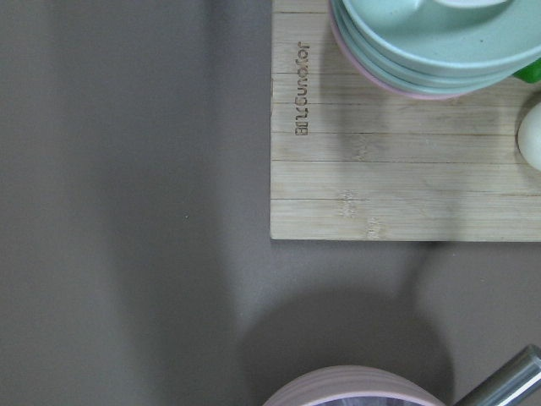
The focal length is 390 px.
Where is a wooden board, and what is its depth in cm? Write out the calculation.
Location: (384, 165)
Opposite edges: (271, 119), (519, 121)
Size in the image = sqrt((519 - 271)^2 + (121 - 119)^2) = 248 px
True size ≈ 19.5 cm
Distance from the camera = focal length * true size / size in the image = 390 * 19.5 / 248 = 30.7 cm
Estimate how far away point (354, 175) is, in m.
0.311
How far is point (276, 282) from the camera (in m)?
0.334
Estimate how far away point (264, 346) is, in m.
0.341
